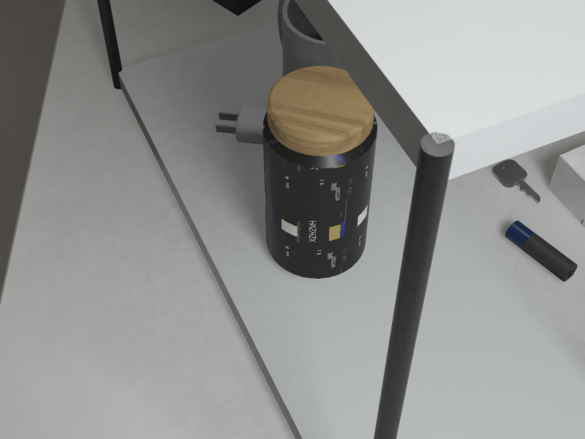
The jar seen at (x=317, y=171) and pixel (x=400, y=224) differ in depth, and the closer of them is the jar seen at (x=317, y=171).
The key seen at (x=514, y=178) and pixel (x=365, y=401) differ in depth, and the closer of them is pixel (x=365, y=401).
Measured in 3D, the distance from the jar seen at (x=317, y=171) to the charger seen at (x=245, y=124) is one hundred fifty-nine millimetres.
